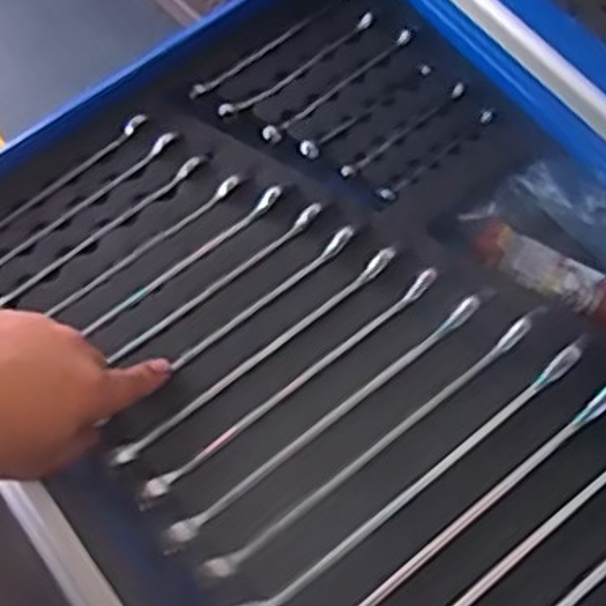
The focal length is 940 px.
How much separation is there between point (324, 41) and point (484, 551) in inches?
13.44

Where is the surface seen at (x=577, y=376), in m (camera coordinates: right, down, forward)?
(0.152, 0.040, 0.537)

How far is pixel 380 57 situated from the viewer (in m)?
0.63

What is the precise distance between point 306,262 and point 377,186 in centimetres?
7.4

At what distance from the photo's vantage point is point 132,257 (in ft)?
1.87

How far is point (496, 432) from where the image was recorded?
21.09 inches

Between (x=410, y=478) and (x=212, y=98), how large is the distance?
0.28m

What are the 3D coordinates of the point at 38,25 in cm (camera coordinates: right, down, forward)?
(-46.0, -48.3, 157.4)

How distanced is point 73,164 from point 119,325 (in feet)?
0.38

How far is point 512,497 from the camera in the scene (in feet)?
1.72

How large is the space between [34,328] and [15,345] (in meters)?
0.02

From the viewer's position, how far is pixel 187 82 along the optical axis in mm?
613

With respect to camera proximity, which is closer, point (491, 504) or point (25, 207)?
point (491, 504)

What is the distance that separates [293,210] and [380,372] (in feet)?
0.37

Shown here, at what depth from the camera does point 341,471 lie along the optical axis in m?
0.53

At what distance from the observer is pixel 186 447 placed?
0.53 meters

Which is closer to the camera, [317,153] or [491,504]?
[491,504]

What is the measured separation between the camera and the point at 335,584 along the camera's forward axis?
1.656ft

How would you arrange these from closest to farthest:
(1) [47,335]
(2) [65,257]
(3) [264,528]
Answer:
(1) [47,335] → (3) [264,528] → (2) [65,257]

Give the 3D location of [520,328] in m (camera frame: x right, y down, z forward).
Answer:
(0.124, 0.014, 0.548)

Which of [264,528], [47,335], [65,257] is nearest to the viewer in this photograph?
[47,335]

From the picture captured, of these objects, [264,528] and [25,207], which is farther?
[25,207]

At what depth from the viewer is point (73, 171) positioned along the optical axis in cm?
59.1
